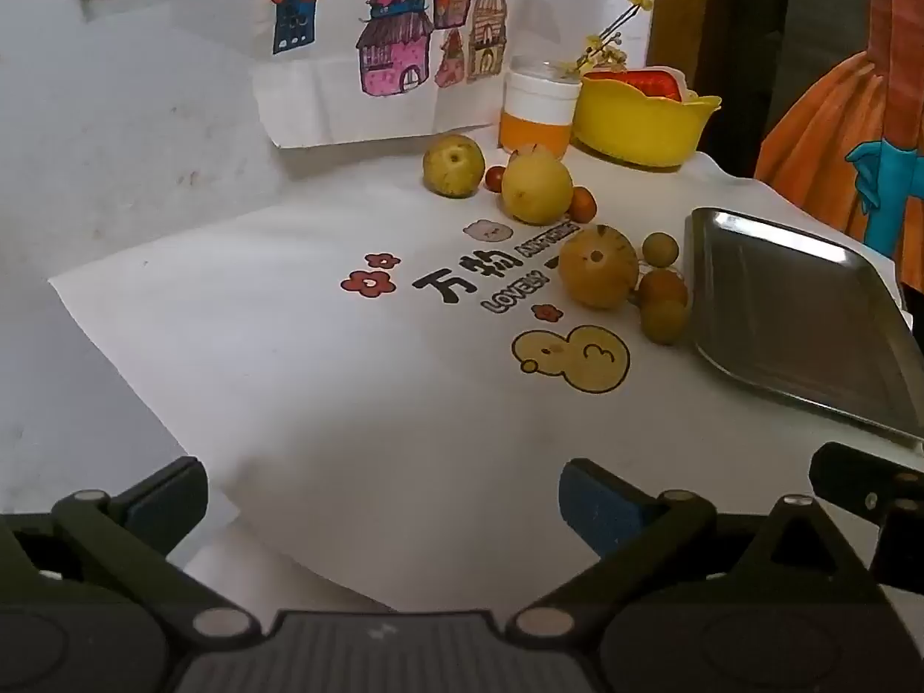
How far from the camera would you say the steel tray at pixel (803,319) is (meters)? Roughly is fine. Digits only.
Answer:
0.33
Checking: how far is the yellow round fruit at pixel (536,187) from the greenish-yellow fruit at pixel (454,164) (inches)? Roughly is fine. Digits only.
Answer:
3
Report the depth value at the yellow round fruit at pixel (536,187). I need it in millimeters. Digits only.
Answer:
393
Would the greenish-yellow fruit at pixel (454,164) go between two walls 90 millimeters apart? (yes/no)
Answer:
Yes
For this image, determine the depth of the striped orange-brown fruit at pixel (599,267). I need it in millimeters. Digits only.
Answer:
302
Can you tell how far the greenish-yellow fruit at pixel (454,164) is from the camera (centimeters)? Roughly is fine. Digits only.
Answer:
42
